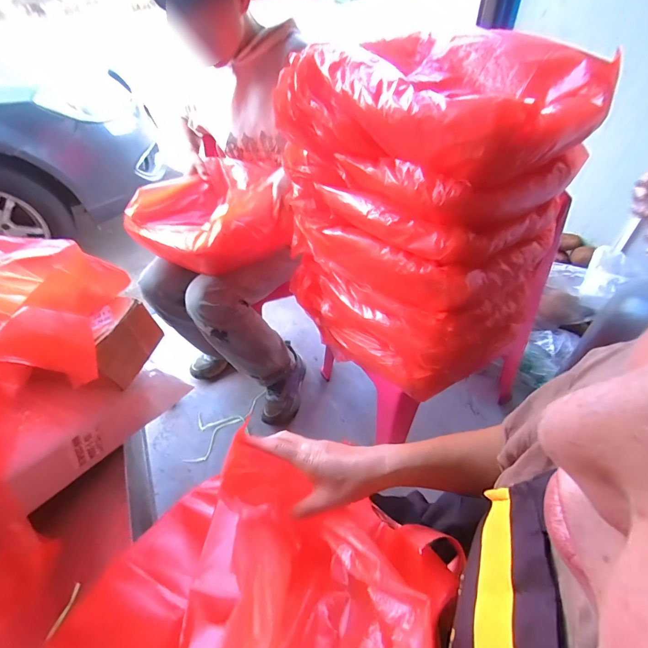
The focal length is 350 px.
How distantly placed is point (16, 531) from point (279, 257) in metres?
0.67

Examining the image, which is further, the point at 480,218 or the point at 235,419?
the point at 235,419

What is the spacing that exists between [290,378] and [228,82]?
30.33 inches

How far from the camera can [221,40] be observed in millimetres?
777

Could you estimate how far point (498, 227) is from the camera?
0.51 metres

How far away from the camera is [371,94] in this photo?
1.544ft

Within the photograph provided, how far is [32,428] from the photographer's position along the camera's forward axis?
16.41 inches

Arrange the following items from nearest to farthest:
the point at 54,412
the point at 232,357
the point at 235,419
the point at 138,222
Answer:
1. the point at 54,412
2. the point at 138,222
3. the point at 232,357
4. the point at 235,419

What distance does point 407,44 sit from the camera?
615 mm

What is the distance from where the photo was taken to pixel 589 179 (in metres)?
1.10

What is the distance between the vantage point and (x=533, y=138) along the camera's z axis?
1.417ft

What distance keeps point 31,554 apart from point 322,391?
82.1cm

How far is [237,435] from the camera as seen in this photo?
15.58 inches

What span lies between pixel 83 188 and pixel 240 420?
135.9 centimetres

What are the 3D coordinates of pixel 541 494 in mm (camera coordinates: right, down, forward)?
(152, 119, 247)

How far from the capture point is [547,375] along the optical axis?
38.61 inches

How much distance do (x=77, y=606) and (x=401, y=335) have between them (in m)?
0.55

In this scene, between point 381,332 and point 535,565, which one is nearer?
point 535,565

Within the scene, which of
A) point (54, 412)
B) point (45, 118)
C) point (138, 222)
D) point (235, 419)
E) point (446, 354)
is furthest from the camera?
point (45, 118)

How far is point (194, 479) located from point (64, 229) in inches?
56.38

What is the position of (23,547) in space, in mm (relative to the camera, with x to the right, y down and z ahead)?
(-317, 236, 365)

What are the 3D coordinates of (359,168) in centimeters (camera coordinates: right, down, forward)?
(5.3, -23.3, 53.8)
